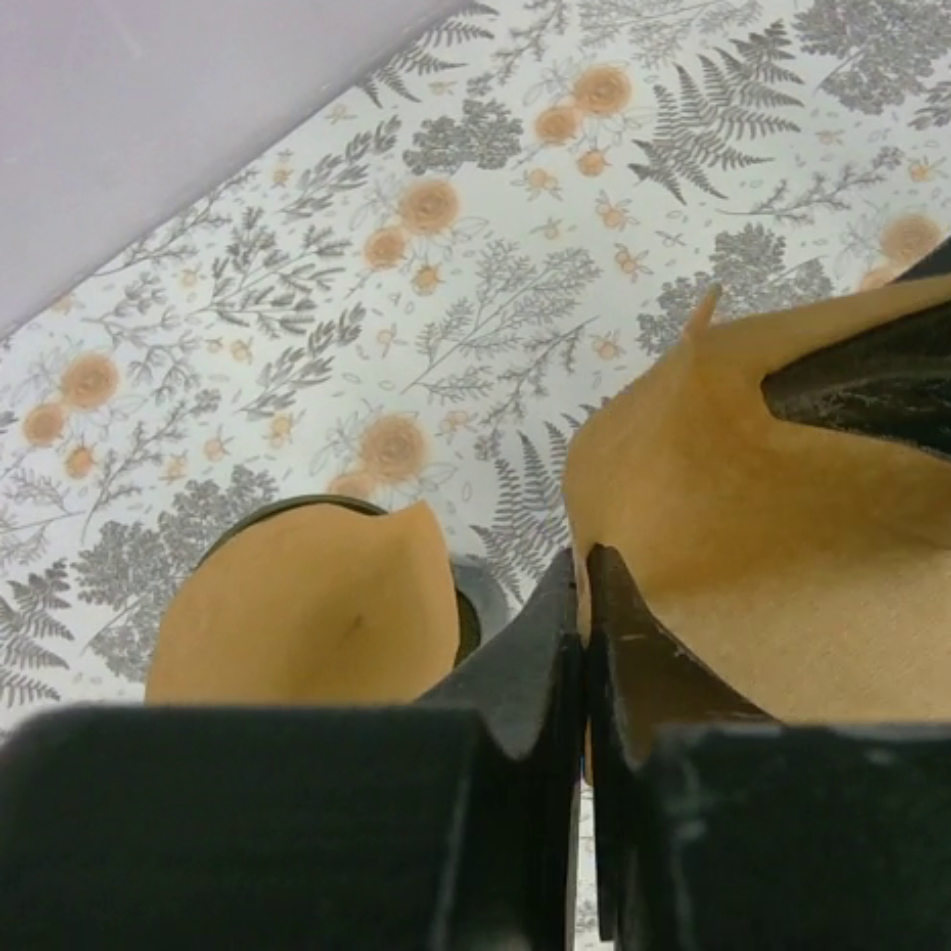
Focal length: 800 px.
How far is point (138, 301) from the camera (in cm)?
55.1
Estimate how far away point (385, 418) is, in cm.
52.4
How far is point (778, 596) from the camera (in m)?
0.153
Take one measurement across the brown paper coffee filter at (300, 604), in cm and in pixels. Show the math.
Physical size: about 9.0 cm
Edges: (170, 604), (455, 604)
Size in the image = 455 - 170 = 285 px
